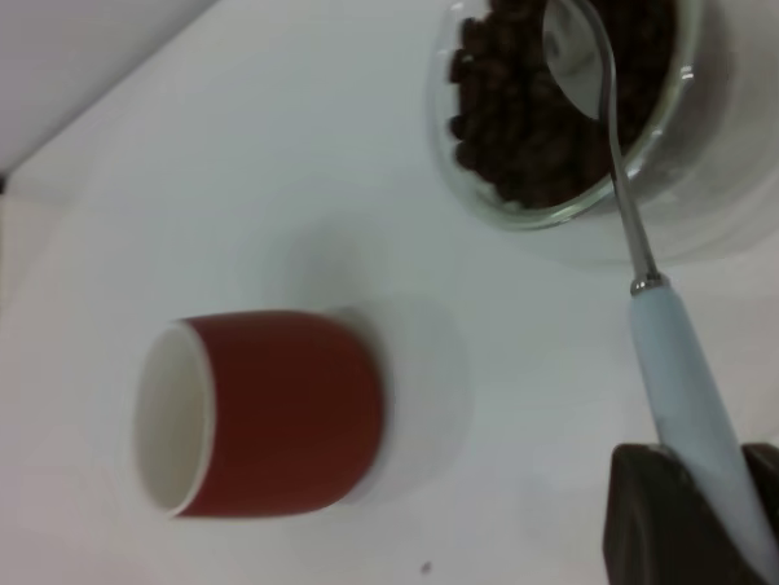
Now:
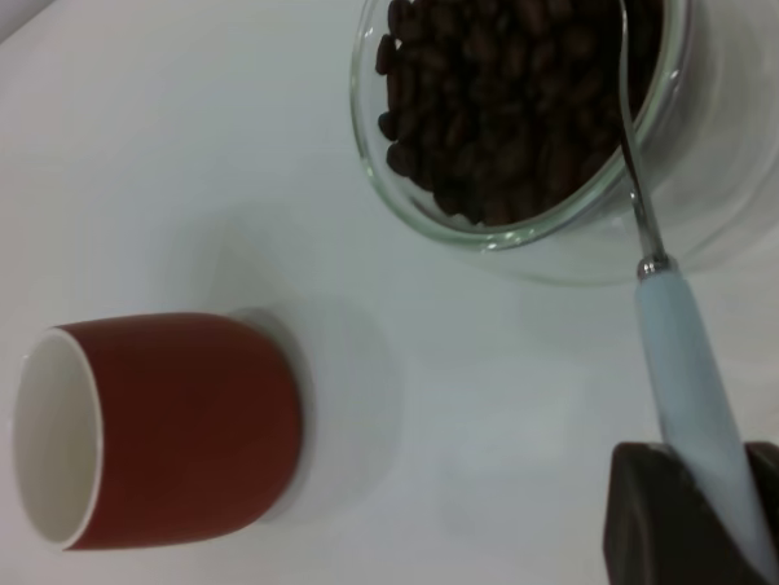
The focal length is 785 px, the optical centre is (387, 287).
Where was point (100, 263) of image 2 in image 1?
[209, 278]
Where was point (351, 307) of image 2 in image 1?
[426, 303]
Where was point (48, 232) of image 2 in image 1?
[165, 253]
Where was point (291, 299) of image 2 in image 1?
[374, 300]
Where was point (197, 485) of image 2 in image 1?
[289, 460]
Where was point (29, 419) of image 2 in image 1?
[147, 404]
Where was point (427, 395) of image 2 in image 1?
[494, 379]
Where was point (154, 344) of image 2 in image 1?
[253, 335]
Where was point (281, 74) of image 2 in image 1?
[365, 99]
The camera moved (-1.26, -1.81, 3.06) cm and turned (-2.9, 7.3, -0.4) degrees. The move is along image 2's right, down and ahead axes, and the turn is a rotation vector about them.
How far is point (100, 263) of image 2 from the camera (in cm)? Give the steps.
Match in image 1: (209, 278)
Lens distortion: small
Corrected for the turn = (209, 278) rotated by (2.9, -7.3, 0.4) degrees = (100, 235)
Disparity in y = 235 − 263 = -28 px
Pixels from centre = 235 − 287 = -52 px
Depth = (focal length × move down − pixels from centre × move ahead) / disparity = (785 × (-1.81) − (-52) × 3.06) / (-28) = (-1420.85 − (-159.12)) / (-28) = -1261.73 / (-28) = 45.1 cm
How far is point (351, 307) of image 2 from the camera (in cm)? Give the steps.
Match in image 1: (426, 303)
Lens distortion: small
Corrected for the turn = (426, 303) rotated by (2.9, -7.3, 0.4) degrees = (326, 263)
Disparity in y = 263 − 307 = -44 px
Pixels from centre = 263 − 287 = -24 px
Depth = (focal length × move down − pixels from centre × move ahead) / disparity = (785 × (-1.81) − (-24) × 3.06) / (-44) = (-1420.85 − (-73.44)) / (-44) = -1347.41 / (-44) = 30.6 cm
